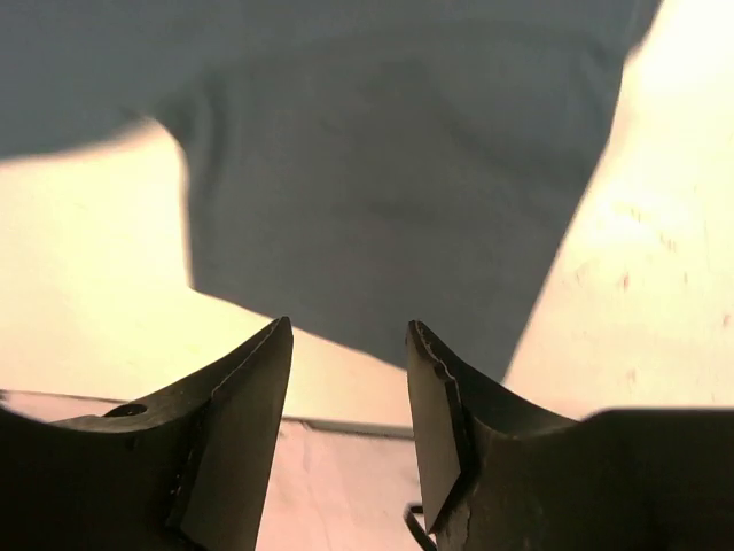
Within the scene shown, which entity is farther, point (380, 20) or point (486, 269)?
point (486, 269)

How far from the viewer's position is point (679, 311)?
21.8cm

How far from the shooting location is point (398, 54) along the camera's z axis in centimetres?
19.6

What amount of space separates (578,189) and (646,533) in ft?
0.65

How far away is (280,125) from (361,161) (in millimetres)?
44

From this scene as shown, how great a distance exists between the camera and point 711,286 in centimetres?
20.9

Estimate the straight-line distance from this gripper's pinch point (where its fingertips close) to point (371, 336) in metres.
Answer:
0.12

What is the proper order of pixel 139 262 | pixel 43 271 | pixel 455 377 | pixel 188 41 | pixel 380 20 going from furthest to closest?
pixel 43 271 > pixel 139 262 > pixel 188 41 > pixel 380 20 > pixel 455 377

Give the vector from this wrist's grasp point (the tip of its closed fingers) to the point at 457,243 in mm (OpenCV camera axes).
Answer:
(52, -36, 79)

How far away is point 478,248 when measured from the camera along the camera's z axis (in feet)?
0.74

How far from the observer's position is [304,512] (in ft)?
1.16

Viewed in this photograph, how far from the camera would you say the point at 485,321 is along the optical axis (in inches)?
9.58

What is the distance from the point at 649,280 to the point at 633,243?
0.02 m

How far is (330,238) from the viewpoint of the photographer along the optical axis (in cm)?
24.2

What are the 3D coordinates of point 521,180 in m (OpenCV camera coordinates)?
(0.071, -0.047, 0.207)

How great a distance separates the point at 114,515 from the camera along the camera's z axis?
0.174 ft

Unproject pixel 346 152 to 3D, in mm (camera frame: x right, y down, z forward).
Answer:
(-10, -64, 219)

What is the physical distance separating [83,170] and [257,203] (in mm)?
111

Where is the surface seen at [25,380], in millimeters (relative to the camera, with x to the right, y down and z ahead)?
(-278, 80, 361)

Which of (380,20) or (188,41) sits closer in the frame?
(380,20)

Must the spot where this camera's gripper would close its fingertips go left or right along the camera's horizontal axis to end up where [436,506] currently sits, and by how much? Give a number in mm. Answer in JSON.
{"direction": "right", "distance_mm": 21}

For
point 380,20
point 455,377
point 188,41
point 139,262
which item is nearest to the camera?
point 455,377

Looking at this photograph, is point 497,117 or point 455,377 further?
point 497,117

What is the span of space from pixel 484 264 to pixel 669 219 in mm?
84

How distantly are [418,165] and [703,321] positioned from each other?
6.26 inches

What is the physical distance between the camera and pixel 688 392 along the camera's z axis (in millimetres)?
235

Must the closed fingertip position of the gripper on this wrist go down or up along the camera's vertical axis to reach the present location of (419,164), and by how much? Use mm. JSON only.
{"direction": "up", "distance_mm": 73}
